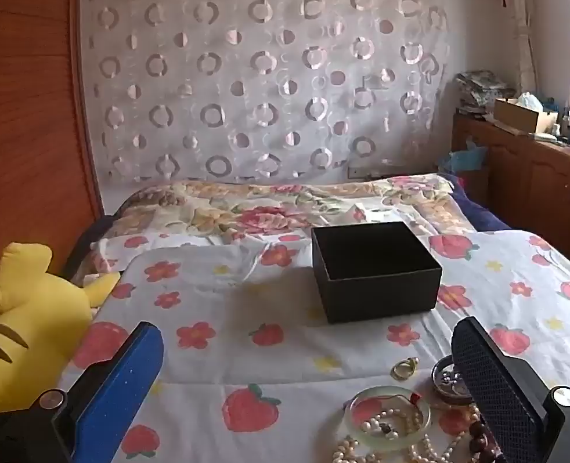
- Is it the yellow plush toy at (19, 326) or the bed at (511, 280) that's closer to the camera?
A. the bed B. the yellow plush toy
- A.
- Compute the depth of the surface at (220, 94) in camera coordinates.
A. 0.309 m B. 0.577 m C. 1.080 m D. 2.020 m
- D.
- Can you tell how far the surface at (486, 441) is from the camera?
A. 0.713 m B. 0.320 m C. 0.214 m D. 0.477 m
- C.
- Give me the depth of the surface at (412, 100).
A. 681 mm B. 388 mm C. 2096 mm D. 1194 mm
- C.
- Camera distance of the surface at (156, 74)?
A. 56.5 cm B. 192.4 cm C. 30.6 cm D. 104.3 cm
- B.
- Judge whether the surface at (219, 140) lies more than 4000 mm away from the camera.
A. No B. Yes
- A.
